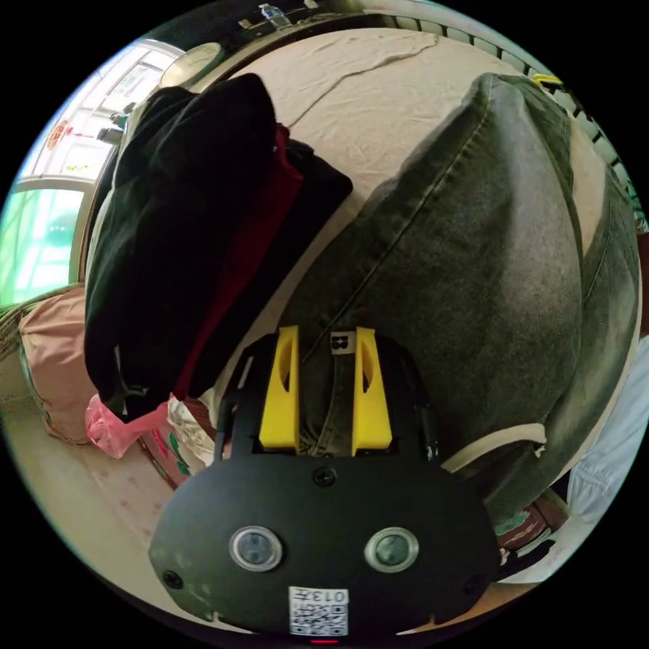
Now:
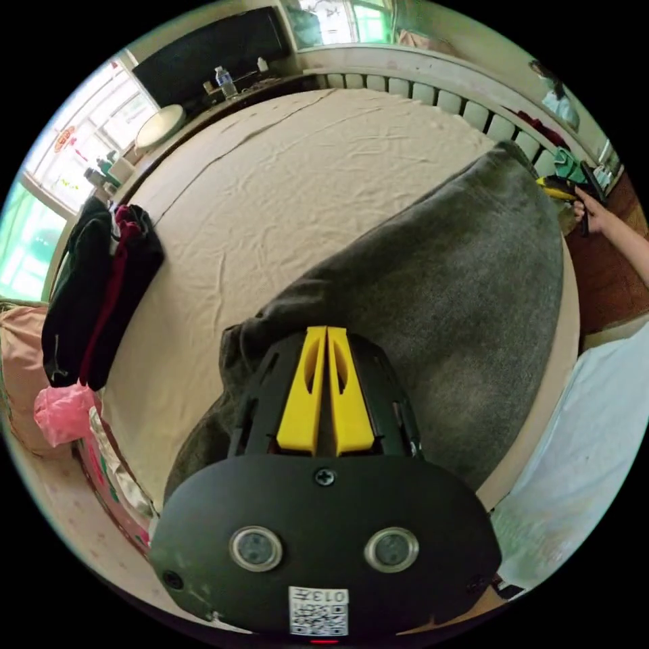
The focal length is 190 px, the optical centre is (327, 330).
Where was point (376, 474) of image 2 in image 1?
on the gripper
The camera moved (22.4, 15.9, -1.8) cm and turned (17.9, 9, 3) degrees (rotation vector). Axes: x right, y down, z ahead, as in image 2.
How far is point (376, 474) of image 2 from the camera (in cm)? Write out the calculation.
In image 1: it moves with the camera, so can't triangulate
Estimated depth: about 4.6 cm
